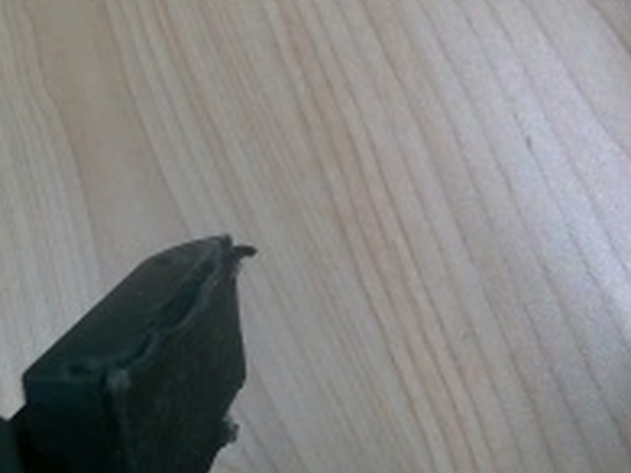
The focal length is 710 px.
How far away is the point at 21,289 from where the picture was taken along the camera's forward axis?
18.5 cm

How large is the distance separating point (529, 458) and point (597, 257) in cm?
4.5

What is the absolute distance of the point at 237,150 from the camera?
18.1 cm

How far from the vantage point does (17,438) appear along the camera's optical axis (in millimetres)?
71

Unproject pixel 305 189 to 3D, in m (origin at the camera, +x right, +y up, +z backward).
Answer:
(-0.001, 0.011, -0.172)

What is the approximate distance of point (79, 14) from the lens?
0.211m

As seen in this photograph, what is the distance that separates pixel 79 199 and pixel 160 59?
4.2 cm

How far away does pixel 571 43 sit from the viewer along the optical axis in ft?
0.538

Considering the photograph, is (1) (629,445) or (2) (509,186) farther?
(2) (509,186)

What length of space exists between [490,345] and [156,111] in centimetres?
10.5

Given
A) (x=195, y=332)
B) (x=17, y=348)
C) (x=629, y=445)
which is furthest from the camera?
(x=17, y=348)

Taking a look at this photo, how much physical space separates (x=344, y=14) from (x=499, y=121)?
2.07 inches

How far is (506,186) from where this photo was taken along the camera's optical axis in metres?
0.157

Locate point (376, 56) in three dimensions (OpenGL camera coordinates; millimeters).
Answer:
(16, 46, -178)

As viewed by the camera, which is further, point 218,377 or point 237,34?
point 237,34

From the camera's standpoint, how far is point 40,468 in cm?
7.1

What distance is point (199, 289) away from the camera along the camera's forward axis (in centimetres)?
8.6

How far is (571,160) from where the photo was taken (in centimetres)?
15.4

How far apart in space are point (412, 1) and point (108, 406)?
0.472 ft

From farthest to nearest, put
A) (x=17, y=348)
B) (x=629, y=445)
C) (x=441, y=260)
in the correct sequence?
(x=17, y=348)
(x=441, y=260)
(x=629, y=445)

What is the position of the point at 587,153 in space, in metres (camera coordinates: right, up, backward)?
(0.062, 0.019, -0.153)

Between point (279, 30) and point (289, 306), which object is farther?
point (279, 30)

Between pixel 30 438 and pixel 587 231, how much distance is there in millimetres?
117
